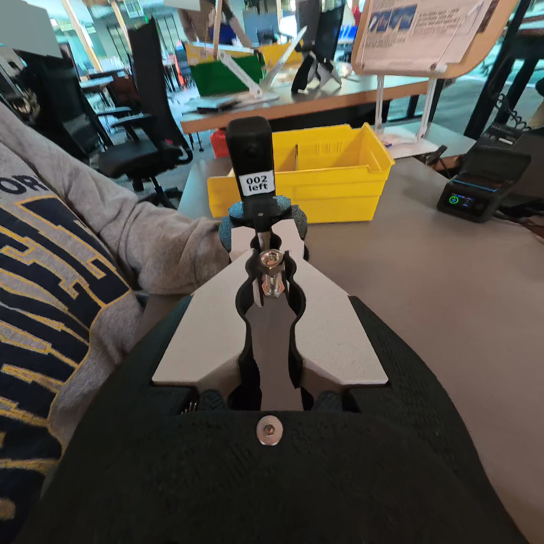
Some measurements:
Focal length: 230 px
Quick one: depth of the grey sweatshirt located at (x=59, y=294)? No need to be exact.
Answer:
I'd say 10 in.
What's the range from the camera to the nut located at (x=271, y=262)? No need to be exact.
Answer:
Close to 6 in.
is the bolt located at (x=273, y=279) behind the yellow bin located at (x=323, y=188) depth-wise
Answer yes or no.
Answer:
no
